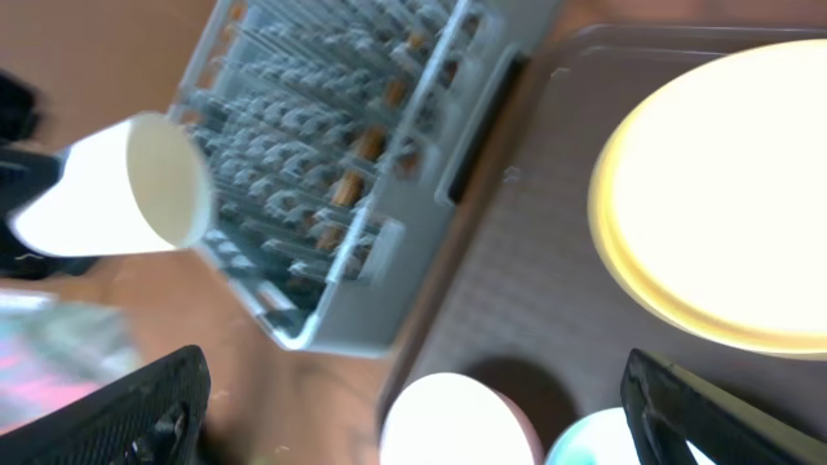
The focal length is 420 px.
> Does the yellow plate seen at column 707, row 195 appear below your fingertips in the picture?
No.
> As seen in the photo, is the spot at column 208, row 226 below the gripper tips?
No.
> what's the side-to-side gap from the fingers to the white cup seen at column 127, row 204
Something like 14.9 cm left.
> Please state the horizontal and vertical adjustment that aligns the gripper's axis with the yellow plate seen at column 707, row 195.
The alignment correction needed for the yellow plate seen at column 707, row 195 in the tool frame is 19.4 cm right and 2.1 cm down.
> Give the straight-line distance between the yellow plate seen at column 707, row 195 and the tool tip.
The fingertips are 27.1 cm from the yellow plate seen at column 707, row 195.
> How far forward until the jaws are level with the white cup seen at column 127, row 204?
13.1 cm in the pointing direction.
